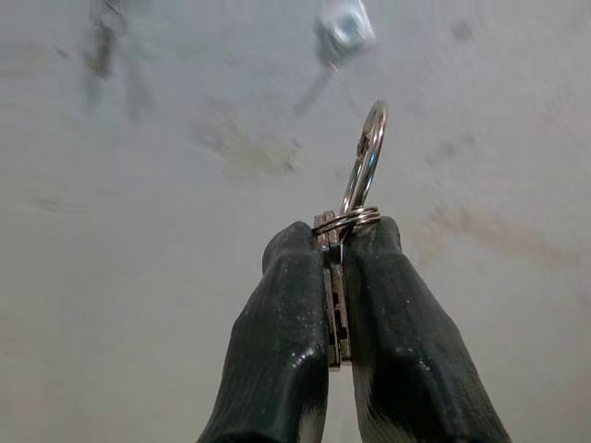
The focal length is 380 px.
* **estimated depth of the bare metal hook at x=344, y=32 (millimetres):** 386
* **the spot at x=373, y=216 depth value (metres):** 0.093
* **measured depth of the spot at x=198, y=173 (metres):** 0.453
